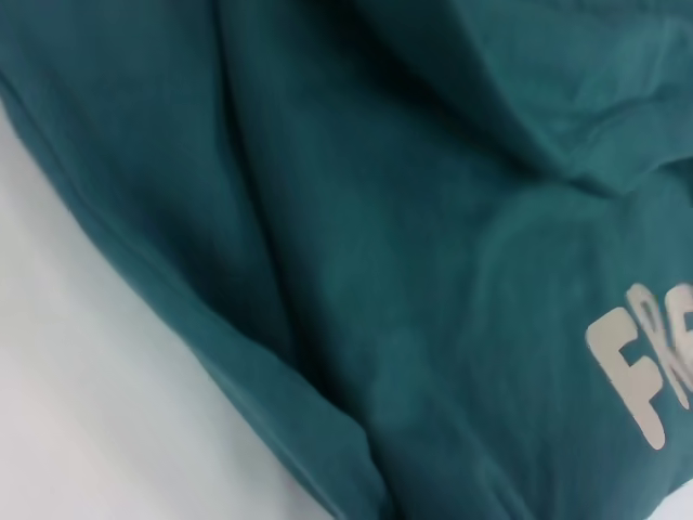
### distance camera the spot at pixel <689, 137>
The spot at pixel <689, 137> sits about 310 mm away.

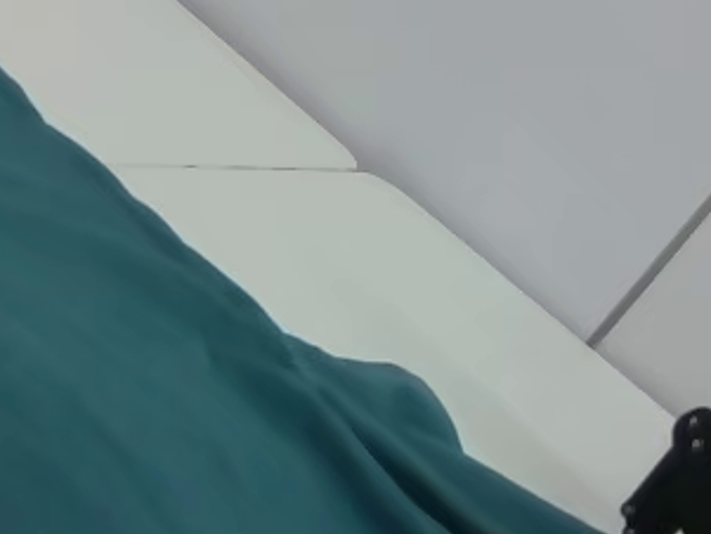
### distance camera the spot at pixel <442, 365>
The spot at pixel <442, 365> sits about 711 mm away.

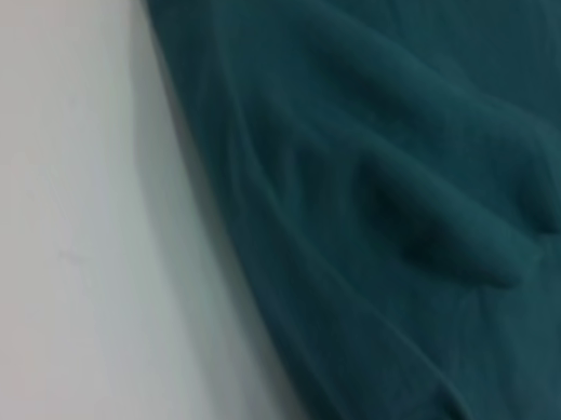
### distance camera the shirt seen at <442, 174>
The shirt seen at <442, 174> sits about 251 mm away.

